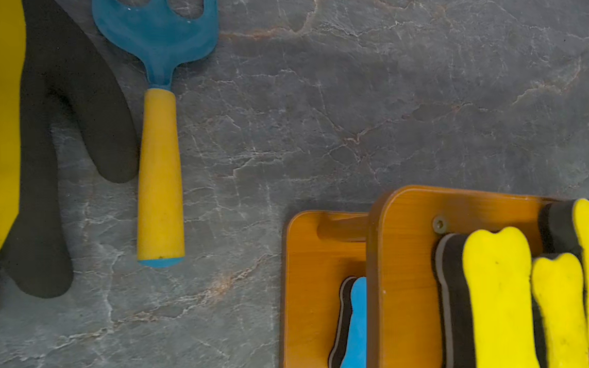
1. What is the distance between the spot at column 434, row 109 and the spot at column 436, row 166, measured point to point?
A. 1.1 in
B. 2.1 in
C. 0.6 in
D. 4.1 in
B
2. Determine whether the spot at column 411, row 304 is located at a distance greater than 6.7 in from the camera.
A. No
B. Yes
A
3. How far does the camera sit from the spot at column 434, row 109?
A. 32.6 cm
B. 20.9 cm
A
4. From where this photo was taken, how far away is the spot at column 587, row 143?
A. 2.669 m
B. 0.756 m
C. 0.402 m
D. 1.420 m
C
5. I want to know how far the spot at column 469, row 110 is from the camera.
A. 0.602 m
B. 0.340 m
B
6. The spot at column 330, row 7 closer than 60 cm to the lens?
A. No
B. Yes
B
